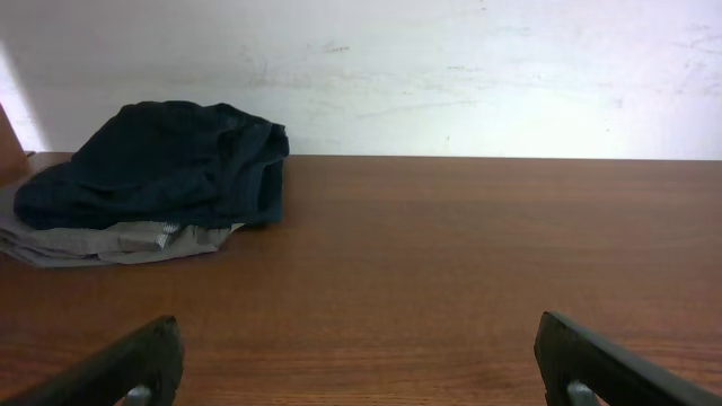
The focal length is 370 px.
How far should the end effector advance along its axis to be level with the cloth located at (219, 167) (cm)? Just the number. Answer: 30.8
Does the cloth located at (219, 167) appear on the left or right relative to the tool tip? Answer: left
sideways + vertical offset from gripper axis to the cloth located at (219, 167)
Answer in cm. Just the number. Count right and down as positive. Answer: -15.8, 6.9
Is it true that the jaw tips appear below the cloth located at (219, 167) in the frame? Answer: yes
